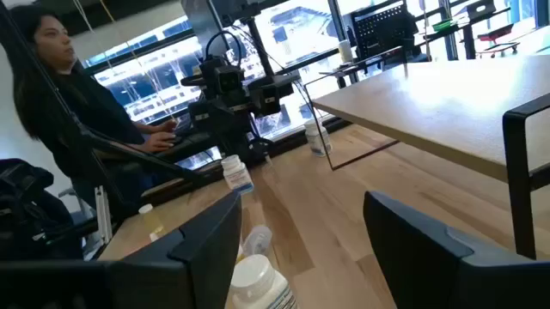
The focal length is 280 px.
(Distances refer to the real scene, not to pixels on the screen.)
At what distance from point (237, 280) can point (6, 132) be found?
2.745 m

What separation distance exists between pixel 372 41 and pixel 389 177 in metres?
1.807

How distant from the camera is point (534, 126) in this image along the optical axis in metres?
0.163

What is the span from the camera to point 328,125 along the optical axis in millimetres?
798

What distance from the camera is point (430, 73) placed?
0.405m

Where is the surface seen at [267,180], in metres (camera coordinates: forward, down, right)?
(0.636, 0.059, -0.029)

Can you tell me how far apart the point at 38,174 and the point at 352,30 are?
195.5 cm

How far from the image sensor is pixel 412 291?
75 millimetres

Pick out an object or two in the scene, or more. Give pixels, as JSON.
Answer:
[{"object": "person", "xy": [53, 75]}]

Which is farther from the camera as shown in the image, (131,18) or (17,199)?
(131,18)

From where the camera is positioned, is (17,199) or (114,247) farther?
(17,199)

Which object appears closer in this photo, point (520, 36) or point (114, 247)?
point (114, 247)

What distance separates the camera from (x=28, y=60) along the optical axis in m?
0.591

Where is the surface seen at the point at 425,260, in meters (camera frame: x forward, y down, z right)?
(0.069, 0.026, 0.036)

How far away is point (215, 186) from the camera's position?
716mm

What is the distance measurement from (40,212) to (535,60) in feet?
3.502

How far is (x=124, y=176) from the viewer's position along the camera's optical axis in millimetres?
790

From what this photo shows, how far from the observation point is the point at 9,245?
0.699 m
